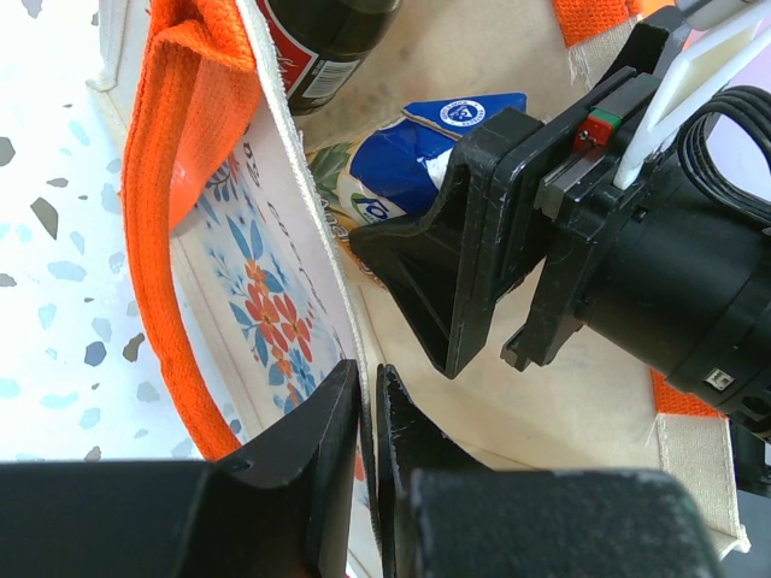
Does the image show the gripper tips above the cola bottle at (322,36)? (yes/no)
no

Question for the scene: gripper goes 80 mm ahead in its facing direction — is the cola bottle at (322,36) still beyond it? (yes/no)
yes

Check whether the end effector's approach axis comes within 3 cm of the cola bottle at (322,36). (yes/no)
no

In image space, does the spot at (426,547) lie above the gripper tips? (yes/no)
no

